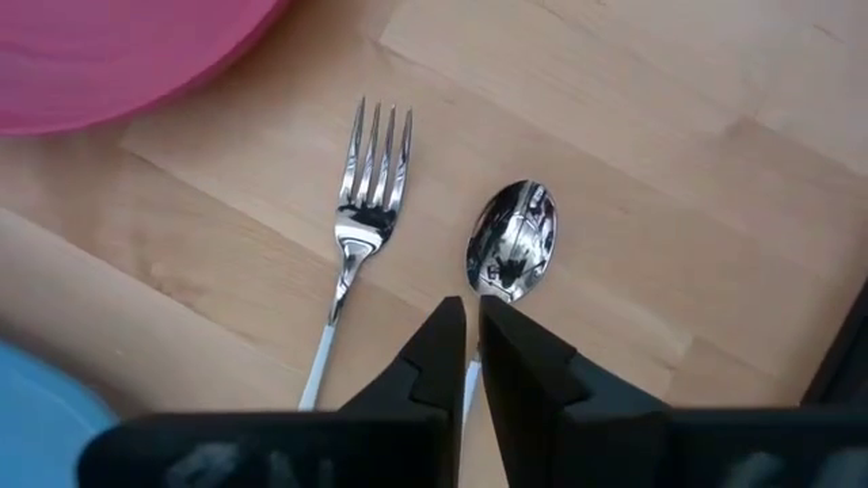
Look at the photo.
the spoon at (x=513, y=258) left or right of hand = right
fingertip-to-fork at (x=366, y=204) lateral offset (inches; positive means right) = -1.5
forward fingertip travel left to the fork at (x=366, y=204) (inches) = 3.3
